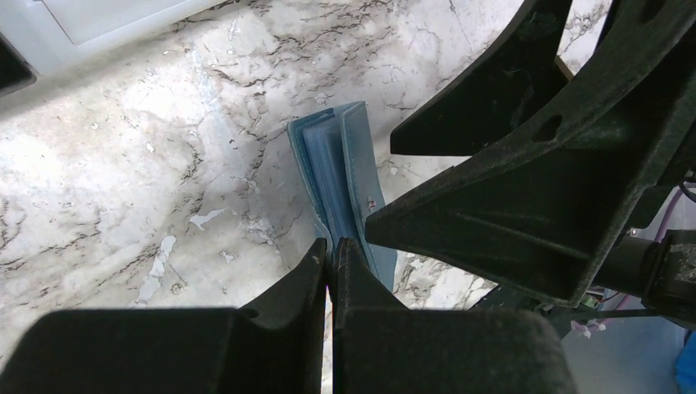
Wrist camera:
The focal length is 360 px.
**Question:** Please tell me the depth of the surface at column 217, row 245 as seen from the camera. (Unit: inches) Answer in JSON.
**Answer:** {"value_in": 7.8}

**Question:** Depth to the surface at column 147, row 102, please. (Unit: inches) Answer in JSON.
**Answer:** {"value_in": 6.7}

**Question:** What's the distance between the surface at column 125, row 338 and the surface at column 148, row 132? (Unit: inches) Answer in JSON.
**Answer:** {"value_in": 6.6}

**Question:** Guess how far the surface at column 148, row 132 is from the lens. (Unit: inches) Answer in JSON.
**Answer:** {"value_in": 6.8}

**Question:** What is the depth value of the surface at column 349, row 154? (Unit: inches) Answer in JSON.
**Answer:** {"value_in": 6.4}

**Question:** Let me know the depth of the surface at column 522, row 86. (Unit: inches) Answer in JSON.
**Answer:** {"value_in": 6.9}

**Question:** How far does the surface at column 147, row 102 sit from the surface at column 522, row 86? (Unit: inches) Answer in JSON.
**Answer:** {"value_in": 7.2}

